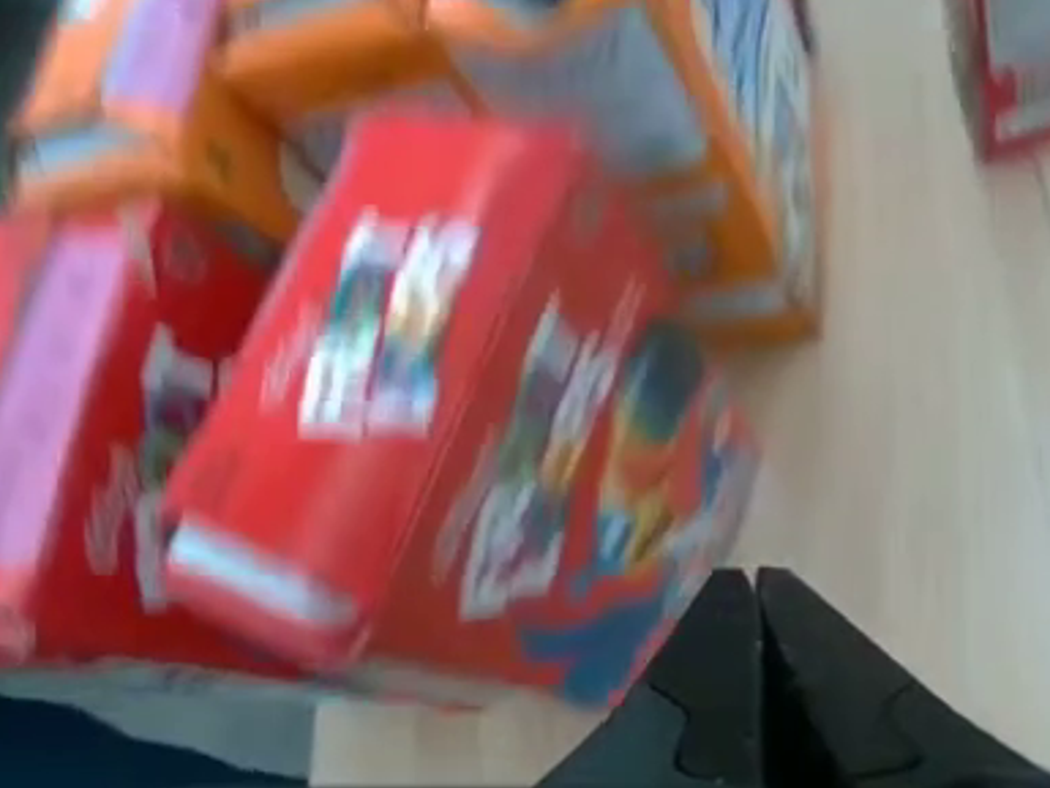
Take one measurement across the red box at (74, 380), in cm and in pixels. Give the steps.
True span ≈ 7.1 cm
Edge pixels: (65, 662), (80, 221)
Span in pixels = √((80 − 65)² + (662 − 221)²) = 441 px
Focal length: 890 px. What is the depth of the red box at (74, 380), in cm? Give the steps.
Distance from the camera = focal length × true span / span in pixels = 890 × 7.1 / 441 = 14.3 cm
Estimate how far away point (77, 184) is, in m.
0.152
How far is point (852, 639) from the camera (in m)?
0.084
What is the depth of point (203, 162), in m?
0.154
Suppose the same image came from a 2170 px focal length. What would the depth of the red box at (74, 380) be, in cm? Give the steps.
Distance from the camera = focal length × true span / span in pixels = 2170 × 7.1 / 441 = 34.9 cm
